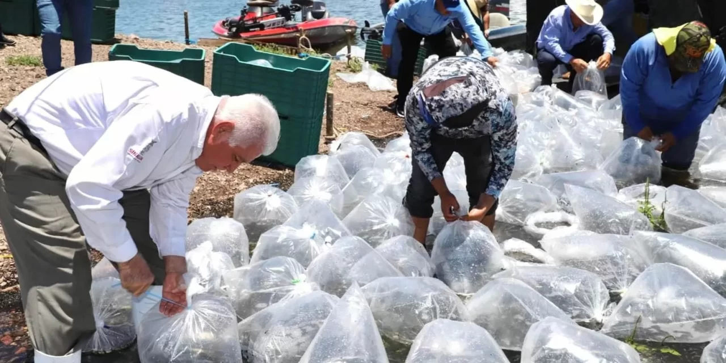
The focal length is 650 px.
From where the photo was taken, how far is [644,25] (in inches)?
271

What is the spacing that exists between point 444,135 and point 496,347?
1036mm

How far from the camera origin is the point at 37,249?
5.76ft

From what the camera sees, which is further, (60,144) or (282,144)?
(282,144)

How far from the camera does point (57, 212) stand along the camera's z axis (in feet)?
5.88

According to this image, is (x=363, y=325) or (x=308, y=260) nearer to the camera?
(x=363, y=325)

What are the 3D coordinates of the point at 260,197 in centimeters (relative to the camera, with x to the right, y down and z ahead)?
(-50, 8, 316)

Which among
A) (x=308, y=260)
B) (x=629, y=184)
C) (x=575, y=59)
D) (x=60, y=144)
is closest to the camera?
(x=60, y=144)

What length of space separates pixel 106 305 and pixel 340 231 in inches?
40.3

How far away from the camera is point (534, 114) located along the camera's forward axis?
4730 millimetres

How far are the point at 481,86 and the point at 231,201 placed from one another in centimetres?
173

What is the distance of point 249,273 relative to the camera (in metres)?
2.45

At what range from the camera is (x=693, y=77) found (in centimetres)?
390

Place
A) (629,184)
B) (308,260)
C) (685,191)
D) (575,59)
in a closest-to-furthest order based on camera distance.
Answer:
(308,260)
(685,191)
(629,184)
(575,59)

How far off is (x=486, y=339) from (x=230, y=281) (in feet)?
3.27

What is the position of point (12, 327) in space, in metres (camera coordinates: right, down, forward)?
(-1.25, 0.52, 2.31)

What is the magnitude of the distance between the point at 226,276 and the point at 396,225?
0.88 m

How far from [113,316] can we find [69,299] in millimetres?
531

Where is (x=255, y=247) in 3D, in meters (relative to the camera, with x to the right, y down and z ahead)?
(-0.49, 0.30, 2.98)

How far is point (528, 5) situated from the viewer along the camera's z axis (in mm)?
7695

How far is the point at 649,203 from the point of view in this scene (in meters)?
3.42

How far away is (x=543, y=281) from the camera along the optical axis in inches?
98.2

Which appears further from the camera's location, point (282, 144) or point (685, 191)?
point (282, 144)
